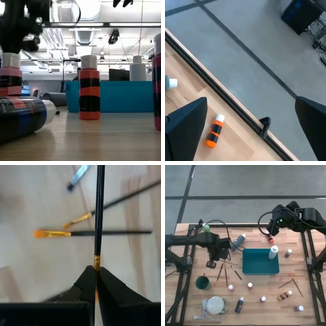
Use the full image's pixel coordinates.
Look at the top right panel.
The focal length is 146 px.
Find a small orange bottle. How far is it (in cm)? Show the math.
Position in the image: (213, 131)
Endpoints: (209, 147), (220, 114)
Size in pixels = √((220 − 209)² + (147 − 114)²) = 35 px
Actual size ≈ 10.0 cm
Distance = focal length × actual size ÷ size in pixels = 146 × 10.0 ÷ 35 = 41.7 cm
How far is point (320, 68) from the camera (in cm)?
239.5
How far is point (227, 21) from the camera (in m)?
2.028
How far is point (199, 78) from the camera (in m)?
0.532
